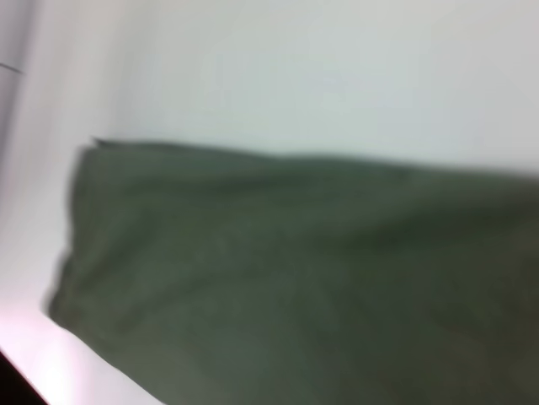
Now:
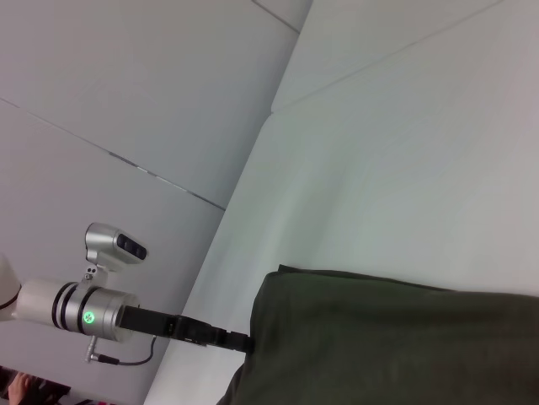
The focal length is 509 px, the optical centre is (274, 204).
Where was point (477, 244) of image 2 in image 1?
[304, 119]
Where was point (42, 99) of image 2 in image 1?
out of view
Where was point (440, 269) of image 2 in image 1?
[271, 146]
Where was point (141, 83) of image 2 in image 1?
out of view
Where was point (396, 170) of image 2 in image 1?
[226, 40]
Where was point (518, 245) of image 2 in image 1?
[340, 119]
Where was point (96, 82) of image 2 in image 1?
out of view
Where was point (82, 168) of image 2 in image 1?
out of view
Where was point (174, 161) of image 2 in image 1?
out of view
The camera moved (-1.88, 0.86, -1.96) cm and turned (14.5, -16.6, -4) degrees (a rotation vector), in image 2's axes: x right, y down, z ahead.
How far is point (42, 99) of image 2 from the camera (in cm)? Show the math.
In image 1: out of view, so can't triangulate
Depth by eye: about 91.2 cm
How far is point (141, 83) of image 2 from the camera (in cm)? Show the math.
In image 1: out of view, so can't triangulate
Depth by eye: about 97.8 cm
